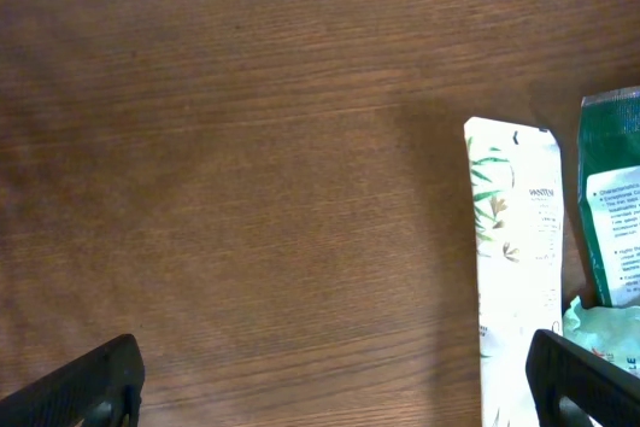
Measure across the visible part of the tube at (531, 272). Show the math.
Actual size ≈ 4.5 cm
Endpoints: (478, 276), (561, 271)
Size in pixels = √((561 - 478)² + (276 - 271)²) = 83 px
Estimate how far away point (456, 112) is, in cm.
23.9
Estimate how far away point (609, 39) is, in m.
0.240
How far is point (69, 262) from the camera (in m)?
0.240
